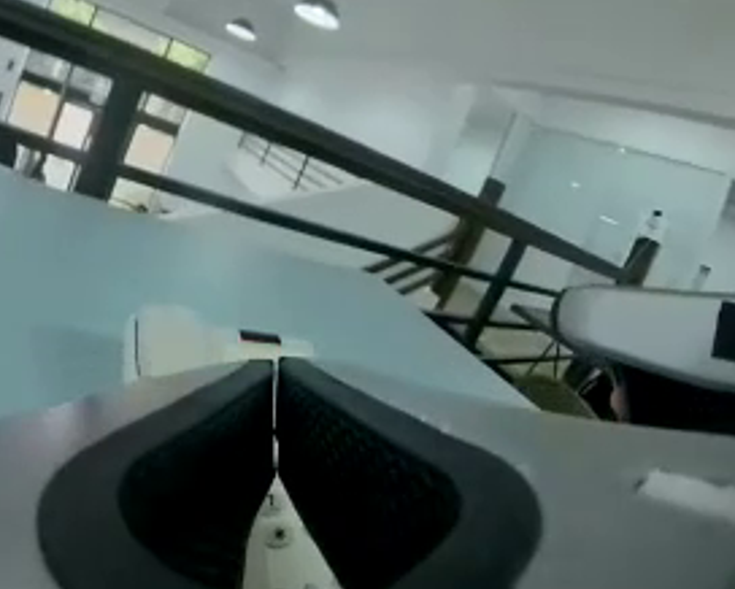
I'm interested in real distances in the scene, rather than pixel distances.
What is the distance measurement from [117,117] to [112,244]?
0.272 metres

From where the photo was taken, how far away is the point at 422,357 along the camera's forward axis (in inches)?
27.68

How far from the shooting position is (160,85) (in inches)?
23.56

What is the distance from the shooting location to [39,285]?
354 millimetres

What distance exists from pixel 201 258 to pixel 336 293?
26.7 cm

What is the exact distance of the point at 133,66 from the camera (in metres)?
0.550

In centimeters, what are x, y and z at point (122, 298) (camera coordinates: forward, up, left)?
(42.8, -1.9, 27.6)

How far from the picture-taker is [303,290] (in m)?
0.731

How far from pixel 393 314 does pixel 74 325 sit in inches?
23.10

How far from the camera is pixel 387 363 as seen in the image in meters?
0.627

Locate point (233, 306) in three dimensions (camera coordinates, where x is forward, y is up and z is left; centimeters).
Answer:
(55.2, -2.2, 18.0)

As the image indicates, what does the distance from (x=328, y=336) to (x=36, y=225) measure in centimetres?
43.9

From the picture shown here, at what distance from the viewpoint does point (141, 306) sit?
17.18 inches

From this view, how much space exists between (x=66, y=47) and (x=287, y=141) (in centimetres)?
48.5

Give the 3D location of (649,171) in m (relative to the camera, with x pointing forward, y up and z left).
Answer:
(4.217, 1.145, -3.245)

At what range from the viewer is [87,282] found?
410mm

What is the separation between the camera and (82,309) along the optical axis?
369 millimetres
